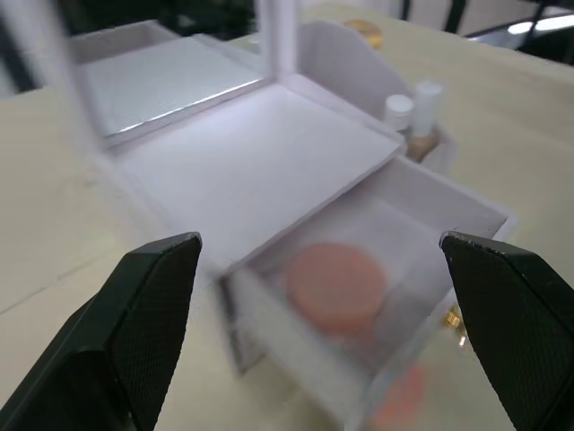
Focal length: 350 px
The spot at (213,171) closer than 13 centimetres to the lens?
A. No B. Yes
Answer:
A. No
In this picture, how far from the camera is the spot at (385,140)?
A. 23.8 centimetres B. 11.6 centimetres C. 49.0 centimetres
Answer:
A. 23.8 centimetres
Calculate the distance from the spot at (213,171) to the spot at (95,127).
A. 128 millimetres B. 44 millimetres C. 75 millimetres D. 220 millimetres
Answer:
C. 75 millimetres
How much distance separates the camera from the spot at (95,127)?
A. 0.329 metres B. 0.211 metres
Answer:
B. 0.211 metres
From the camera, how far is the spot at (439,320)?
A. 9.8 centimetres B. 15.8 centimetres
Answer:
B. 15.8 centimetres
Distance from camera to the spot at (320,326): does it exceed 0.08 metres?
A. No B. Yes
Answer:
B. Yes
